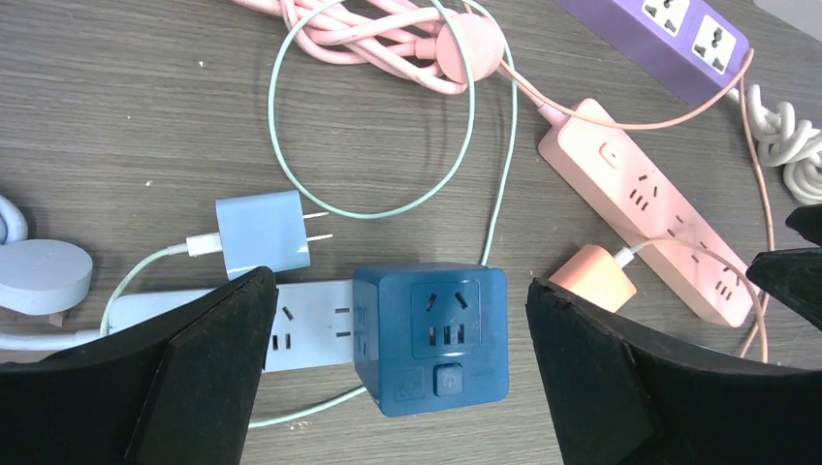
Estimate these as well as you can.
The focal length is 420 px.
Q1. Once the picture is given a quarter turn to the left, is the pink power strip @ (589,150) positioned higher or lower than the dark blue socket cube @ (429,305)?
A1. Higher.

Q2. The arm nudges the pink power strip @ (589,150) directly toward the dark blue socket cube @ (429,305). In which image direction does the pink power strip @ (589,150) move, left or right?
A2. Left.

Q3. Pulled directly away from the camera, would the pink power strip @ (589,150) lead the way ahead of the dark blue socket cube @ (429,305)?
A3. Yes.

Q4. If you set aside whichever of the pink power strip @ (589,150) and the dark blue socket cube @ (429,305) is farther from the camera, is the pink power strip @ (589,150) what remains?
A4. No.

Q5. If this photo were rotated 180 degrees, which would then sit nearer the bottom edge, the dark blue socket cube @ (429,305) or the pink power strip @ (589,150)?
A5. The pink power strip.

